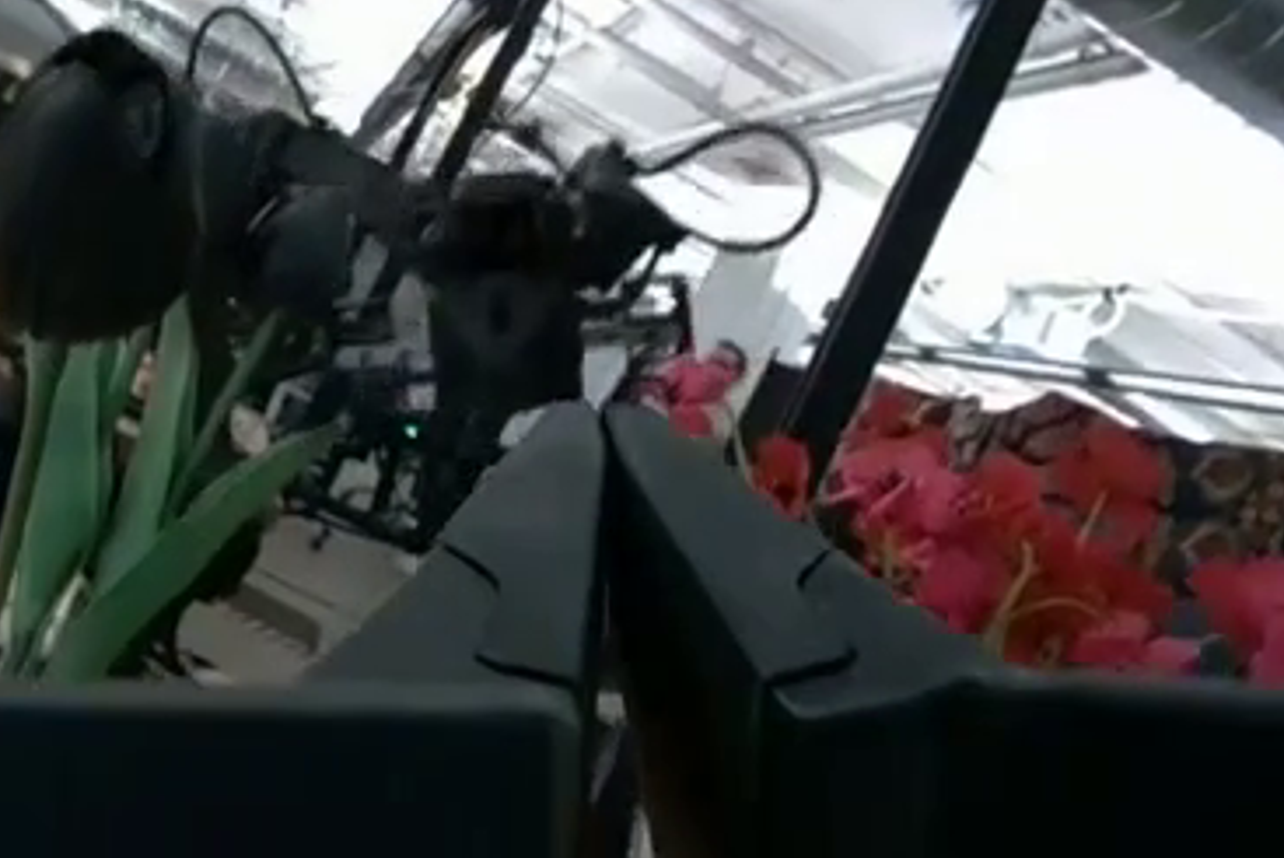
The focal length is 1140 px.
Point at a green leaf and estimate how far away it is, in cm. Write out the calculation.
Location: (162, 436)
Edges: (118, 580), (191, 321)
Size in the image = sqrt((191 - 118)^2 + (580 - 321)^2) = 269 px
Physical size: about 7.2 cm
Distance = focal length * physical size / size in the image = 1140 * 7.2 / 269 = 30.5 cm
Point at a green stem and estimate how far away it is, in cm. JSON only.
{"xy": [22, 488], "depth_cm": 29.6}
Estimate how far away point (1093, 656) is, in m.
0.279
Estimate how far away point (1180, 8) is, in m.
2.555
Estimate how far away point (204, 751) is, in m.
0.035
